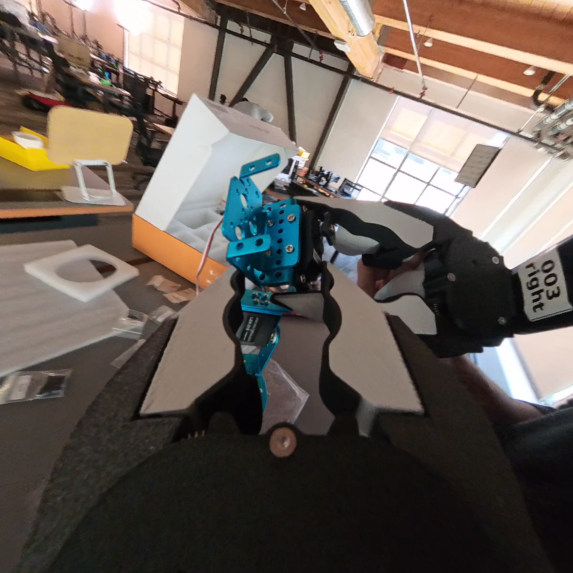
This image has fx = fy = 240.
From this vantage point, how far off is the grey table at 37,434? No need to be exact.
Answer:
About 10 in
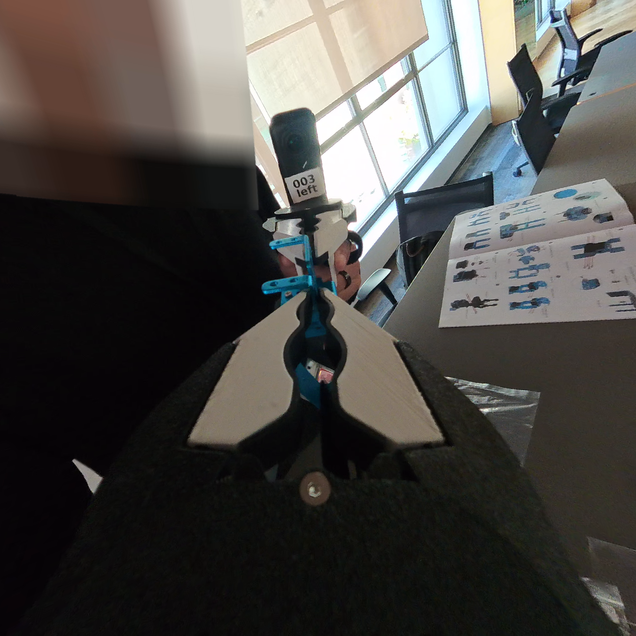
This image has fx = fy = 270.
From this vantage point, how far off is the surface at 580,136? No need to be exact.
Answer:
About 51 in
